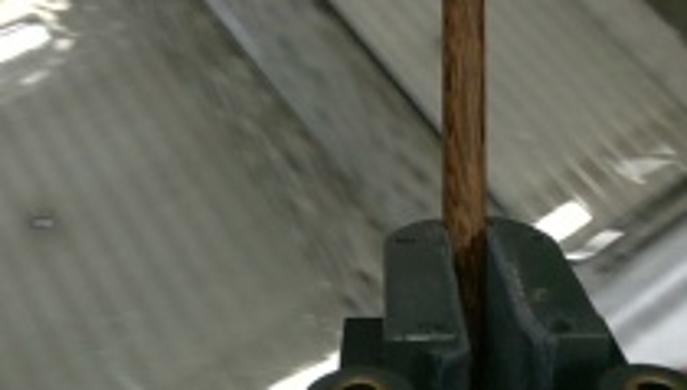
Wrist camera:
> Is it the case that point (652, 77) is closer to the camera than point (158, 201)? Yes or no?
no
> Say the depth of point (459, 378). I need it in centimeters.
It's about 7.0 cm away.
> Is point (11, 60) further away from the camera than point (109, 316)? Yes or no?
yes
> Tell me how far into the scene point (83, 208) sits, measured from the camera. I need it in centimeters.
I'd estimate 27.4 cm.
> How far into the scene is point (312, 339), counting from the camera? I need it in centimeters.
About 24.8 cm.
